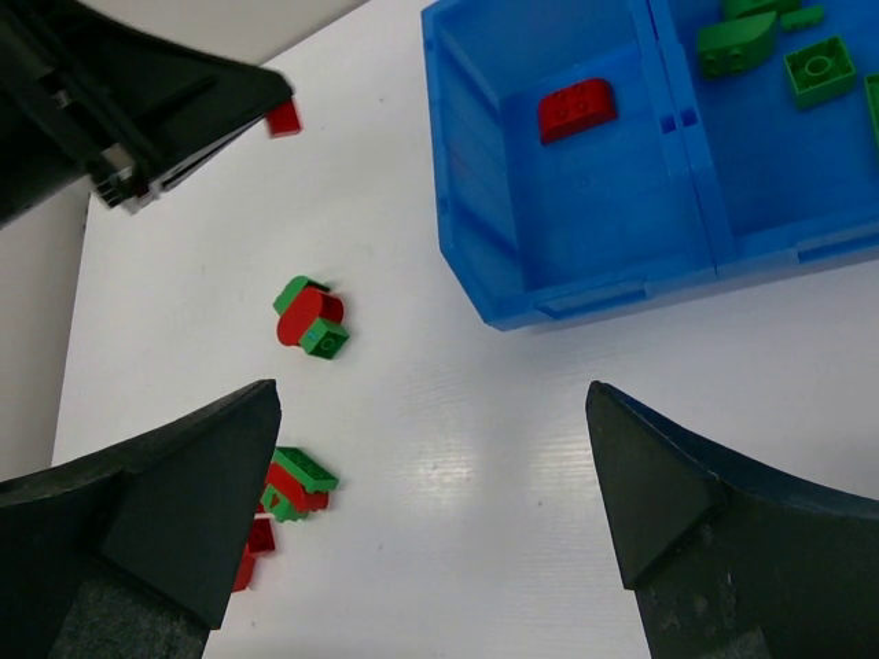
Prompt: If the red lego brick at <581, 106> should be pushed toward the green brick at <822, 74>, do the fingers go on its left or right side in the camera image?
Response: left

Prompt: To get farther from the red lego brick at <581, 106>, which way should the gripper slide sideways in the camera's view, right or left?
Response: left

